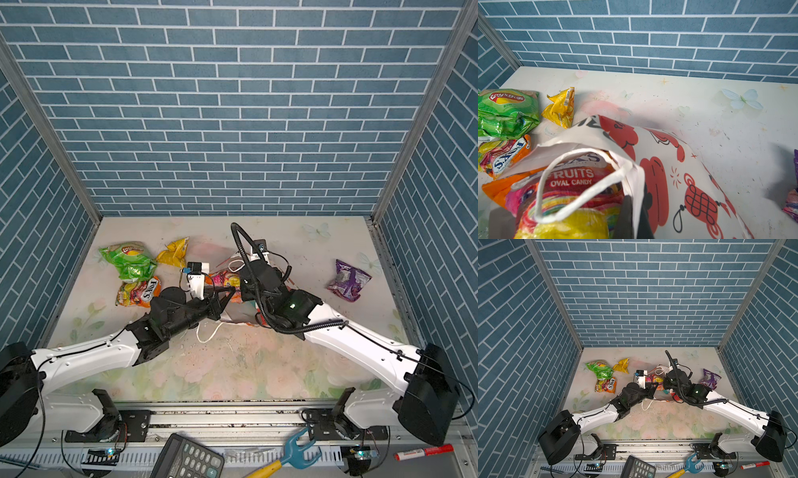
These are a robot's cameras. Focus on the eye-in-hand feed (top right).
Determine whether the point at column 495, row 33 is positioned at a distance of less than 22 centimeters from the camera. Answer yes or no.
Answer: No.
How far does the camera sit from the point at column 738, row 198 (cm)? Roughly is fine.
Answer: Approx. 29 centimeters.
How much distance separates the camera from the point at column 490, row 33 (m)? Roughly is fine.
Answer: Approx. 0.51 meters.
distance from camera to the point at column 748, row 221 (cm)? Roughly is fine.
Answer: Approx. 27 centimeters.
